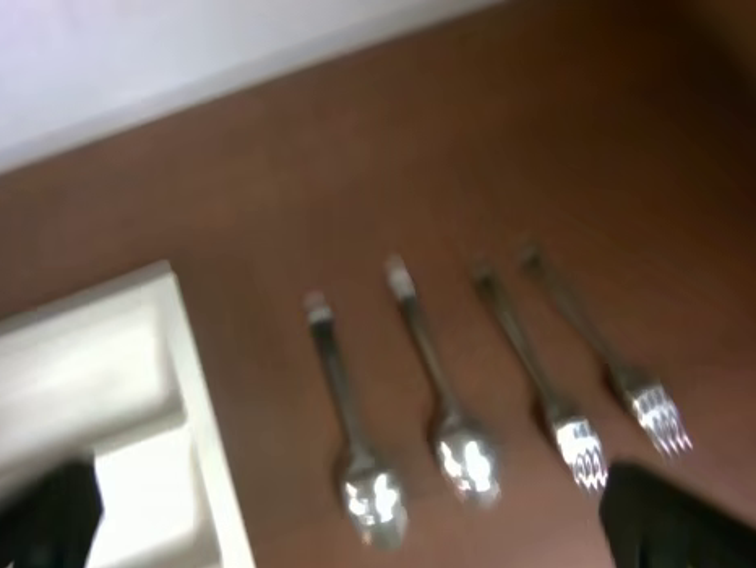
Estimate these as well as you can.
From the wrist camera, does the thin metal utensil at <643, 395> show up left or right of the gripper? right
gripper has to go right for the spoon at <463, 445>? yes
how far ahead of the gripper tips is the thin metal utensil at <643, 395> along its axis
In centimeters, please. 24.7 cm
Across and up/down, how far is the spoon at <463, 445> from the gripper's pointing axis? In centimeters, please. right 8.7 cm and down 19.6 cm
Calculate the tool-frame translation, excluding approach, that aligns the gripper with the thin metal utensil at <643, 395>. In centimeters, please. right 21.8 cm and down 15.8 cm
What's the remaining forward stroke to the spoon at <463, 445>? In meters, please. 0.236 m
